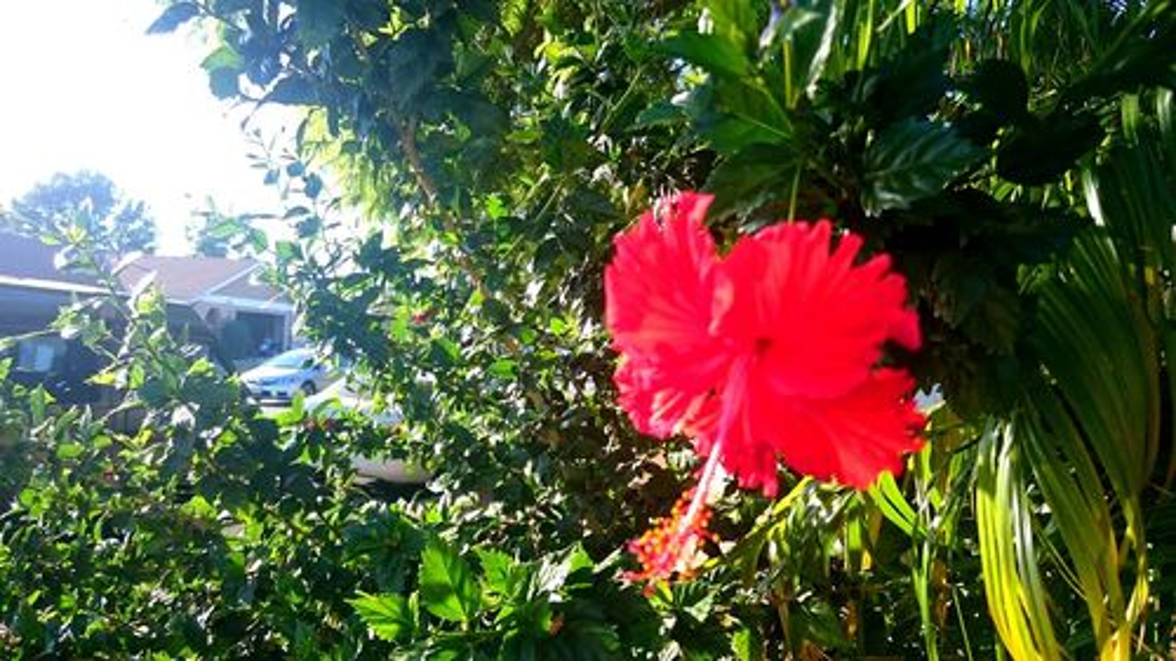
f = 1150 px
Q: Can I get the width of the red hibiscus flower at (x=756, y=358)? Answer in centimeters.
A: 13.6 centimeters.
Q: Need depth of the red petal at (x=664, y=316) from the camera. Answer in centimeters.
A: 43.8 centimeters.
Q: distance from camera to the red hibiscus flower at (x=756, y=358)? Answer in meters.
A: 0.431 meters.
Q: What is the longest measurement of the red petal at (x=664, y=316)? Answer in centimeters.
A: 9.1 centimeters.
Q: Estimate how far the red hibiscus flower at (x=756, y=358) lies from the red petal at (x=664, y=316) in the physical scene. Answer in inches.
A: 1.5 inches.
